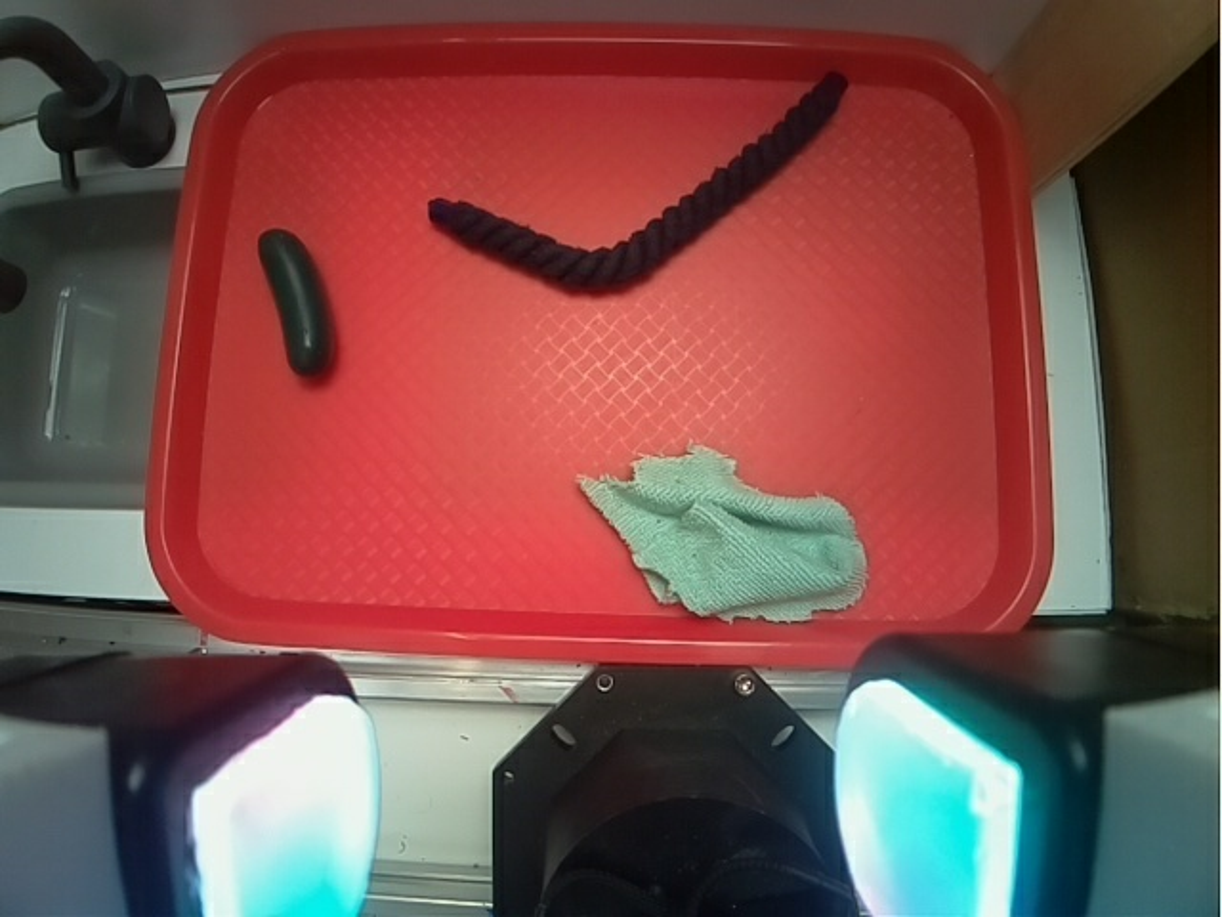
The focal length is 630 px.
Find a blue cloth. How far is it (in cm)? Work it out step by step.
Location: (724, 537)
Opposite edges: (582, 483), (860, 596)
Span in the image = √((860 − 582)² + (596 − 483)²) = 300 px
Actual span ≈ 12.8 cm
Depth = focal length × actual span / span in the image = 630 × 12.8 / 300 = 26.9 cm
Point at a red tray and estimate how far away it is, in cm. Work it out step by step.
Location: (611, 58)
Opposite edges: (164, 334), (1040, 354)
Span in the image = √((1040 − 164)² + (354 − 334)²) = 876 px
Actual span ≈ 39.2 cm
Depth = focal length × actual span / span in the image = 630 × 39.2 / 876 = 28.2 cm
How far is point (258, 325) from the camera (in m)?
0.29
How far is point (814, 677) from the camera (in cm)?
26.5
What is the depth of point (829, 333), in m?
0.28
